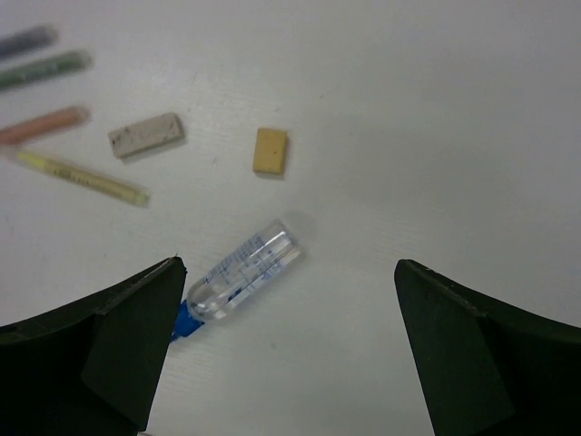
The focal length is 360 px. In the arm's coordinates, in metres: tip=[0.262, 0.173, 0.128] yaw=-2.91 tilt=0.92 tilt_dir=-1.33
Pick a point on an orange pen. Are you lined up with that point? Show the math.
Orange pen: at (69, 117)
Where the gripper would land, going straight down: (292, 256)
Gap right in the image ≈ -0.175 m
Gap up in the image ≈ 0.108 m
Image right, in the arm's axes = (cos(yaw), sin(yaw)) = (cos(-2.91), sin(-2.91)) = (-0.973, -0.230)
Image up, in the arm's axes = (-sin(yaw), cos(yaw)) = (0.230, -0.973)
Move = gap right × image right + gap up × image up = -0.175 × (-0.973, -0.230) + 0.108 × (0.230, -0.973) = (0.195, -0.065) m
Target = tip + move = (0.262, 0.173) + (0.195, -0.065) = (0.457, 0.108) m
Length of the move = √(0.195² + (-0.065)²) = 0.206 m
Lined up (within 0.02 m)? 0.206 ≥ 0.02, so no
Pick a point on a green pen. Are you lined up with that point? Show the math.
Green pen: at (71, 61)
Where the gripper would land, going straight down: (292, 256)
Gap right in the image ≈ -0.174 m
Gap up in the image ≈ 0.153 m
Image right, in the arm's axes = (cos(yaw), sin(yaw)) = (cos(-2.91), sin(-2.91)) = (-0.973, -0.230)
Image up, in the arm's axes = (-sin(yaw), cos(yaw)) = (0.230, -0.973)
Move = gap right × image right + gap up × image up = -0.174 × (-0.973, -0.230) + 0.153 × (0.230, -0.973) = (0.204, -0.109) m
Target = tip + move = (0.262, 0.173) + (0.204, -0.109) = (0.466, 0.064) m
Length of the move = √(0.204² + (-0.109)²) = 0.231 m
Lined up (within 0.02 m)? 0.231 ≥ 0.02, so no
